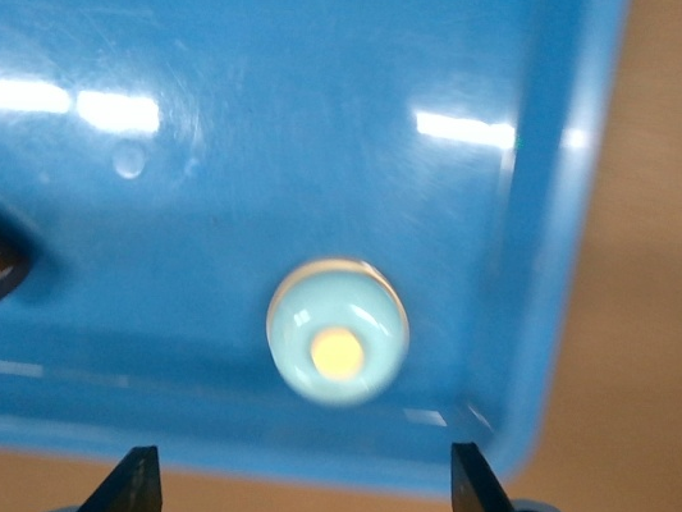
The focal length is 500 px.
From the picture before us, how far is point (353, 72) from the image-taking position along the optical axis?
219 mm

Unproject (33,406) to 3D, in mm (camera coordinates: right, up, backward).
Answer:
(-144, -70, -226)

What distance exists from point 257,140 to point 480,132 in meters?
0.100

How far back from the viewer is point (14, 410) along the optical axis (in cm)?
22.3

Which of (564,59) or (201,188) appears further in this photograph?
(201,188)

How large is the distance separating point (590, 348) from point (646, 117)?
0.111 m

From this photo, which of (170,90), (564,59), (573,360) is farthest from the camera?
(573,360)

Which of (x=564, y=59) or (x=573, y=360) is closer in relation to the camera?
(x=564, y=59)

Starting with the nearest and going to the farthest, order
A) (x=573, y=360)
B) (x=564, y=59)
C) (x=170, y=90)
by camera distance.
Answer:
(x=564, y=59) → (x=170, y=90) → (x=573, y=360)

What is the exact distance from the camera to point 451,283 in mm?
234

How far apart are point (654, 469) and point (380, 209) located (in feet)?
0.649

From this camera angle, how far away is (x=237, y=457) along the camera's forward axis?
0.717 ft

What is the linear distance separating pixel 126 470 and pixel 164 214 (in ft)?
0.423

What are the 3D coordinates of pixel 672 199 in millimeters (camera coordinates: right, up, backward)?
(155, 27, -232)

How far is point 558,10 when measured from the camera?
0.205 metres

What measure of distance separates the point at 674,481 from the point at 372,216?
0.211 m

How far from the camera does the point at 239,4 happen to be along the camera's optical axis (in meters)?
0.216

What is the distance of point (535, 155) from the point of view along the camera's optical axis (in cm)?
21.1

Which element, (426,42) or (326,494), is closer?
(426,42)

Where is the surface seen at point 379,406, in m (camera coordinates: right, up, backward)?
(0.019, -0.074, -0.242)

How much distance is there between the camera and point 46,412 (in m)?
0.224

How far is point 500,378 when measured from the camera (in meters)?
0.220

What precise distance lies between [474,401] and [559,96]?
0.141m
